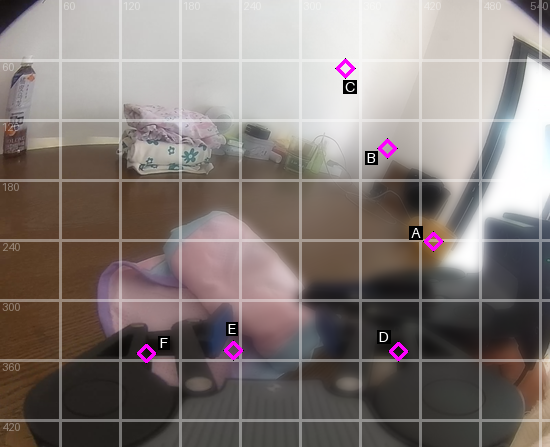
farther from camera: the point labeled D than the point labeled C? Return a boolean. False
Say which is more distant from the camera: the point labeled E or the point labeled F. The point labeled E.
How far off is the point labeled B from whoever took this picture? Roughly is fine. Approximately 1.47 metres.
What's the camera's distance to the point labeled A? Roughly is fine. Approximately 0.58 metres.
